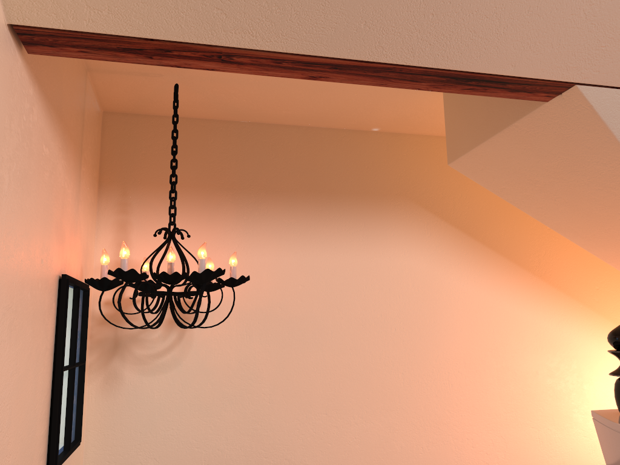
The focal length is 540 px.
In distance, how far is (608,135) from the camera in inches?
66.7

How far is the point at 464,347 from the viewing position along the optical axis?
280 centimetres

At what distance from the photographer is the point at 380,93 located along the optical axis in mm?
2452

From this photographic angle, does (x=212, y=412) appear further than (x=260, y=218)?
No

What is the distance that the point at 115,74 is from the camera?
7.34 feet

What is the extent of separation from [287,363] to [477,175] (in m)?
1.23

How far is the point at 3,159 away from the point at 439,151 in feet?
7.44

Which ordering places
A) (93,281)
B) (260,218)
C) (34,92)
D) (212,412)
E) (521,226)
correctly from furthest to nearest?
(521,226) > (260,218) > (212,412) > (93,281) > (34,92)

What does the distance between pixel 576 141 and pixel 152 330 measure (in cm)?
189

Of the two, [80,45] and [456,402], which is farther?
[456,402]

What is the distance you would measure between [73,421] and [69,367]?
0.35m

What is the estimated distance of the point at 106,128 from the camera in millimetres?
2584

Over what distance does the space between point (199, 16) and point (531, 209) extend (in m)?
1.65

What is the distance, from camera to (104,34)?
4.25 ft

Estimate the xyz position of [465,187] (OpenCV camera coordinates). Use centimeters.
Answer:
(86, -37, 296)

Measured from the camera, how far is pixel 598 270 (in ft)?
10.0

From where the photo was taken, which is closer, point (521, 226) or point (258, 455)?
point (258, 455)

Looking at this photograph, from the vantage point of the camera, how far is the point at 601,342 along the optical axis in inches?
117

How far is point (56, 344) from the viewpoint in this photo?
1.77 meters

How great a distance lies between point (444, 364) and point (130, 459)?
5.16ft

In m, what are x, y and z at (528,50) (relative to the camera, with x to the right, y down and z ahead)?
(0.60, -0.56, 1.47)

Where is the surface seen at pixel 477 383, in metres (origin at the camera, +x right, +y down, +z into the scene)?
(0.87, 0.67, 2.79)

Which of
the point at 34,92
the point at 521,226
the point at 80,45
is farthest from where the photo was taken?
the point at 521,226
